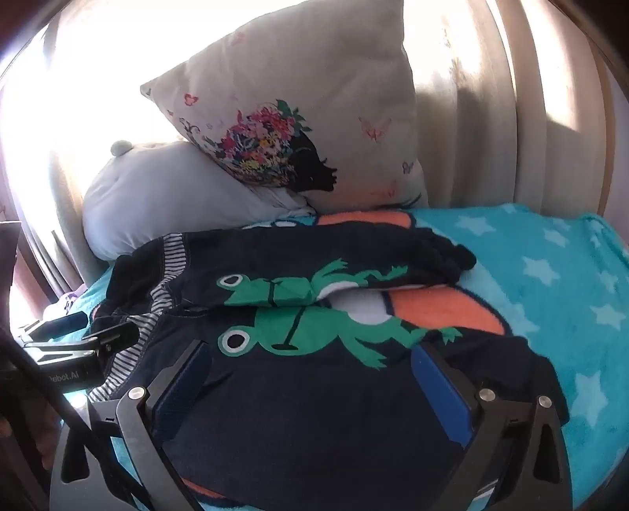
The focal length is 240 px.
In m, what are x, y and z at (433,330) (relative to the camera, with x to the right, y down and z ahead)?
(0.085, 0.042, 0.150)

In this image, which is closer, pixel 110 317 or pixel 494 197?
pixel 110 317

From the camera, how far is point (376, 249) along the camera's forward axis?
231 millimetres

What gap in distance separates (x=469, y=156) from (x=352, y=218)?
229 millimetres

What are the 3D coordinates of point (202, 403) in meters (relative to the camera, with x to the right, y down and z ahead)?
(-0.079, 0.097, 0.145)

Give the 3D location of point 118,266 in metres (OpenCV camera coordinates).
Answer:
(-0.264, -0.006, 0.254)

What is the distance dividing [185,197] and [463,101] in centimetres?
44.3

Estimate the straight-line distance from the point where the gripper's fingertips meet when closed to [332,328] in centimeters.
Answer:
6.1

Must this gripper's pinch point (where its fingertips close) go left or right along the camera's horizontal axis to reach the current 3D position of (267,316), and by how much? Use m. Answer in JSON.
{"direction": "left", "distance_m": 0.040}

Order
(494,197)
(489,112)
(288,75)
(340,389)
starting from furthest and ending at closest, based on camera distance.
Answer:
(494,197)
(489,112)
(288,75)
(340,389)

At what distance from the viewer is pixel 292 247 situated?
27.3 cm

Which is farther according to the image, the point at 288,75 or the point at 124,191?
the point at 124,191

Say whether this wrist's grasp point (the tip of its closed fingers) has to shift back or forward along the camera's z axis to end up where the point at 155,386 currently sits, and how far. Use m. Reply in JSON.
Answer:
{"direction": "back", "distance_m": 0.059}

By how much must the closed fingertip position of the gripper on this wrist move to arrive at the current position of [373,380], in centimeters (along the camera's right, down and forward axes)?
(4.0, 3.5, 1.5)

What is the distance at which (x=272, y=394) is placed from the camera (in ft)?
0.471

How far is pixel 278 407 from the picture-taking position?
0.442ft

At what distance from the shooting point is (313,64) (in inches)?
7.05

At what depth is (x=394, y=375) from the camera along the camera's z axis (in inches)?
5.65

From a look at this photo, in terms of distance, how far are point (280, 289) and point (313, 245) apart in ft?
0.244

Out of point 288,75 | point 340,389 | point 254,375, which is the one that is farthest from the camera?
point 288,75

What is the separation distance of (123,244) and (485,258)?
53.8cm

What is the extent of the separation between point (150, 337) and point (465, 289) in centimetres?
31.8

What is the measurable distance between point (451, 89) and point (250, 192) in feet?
1.136

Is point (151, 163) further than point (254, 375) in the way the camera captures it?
Yes

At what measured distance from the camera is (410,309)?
0.194 meters

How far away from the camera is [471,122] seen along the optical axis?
0.843ft

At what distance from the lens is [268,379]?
156 millimetres
